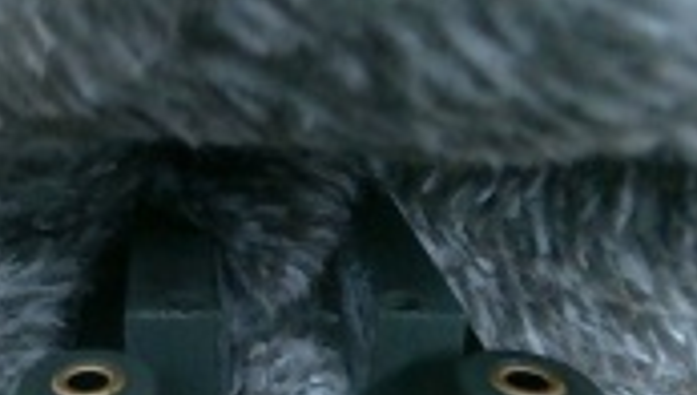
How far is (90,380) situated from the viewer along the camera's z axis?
2.84 inches

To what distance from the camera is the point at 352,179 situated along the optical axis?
10.4 centimetres

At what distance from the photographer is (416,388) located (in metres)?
0.084

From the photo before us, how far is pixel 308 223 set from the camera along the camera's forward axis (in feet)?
0.321

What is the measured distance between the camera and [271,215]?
0.098 m

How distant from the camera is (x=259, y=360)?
0.089 meters

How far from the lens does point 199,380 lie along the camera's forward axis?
0.080m

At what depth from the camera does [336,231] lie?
98mm

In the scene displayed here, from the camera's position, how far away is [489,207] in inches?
3.99
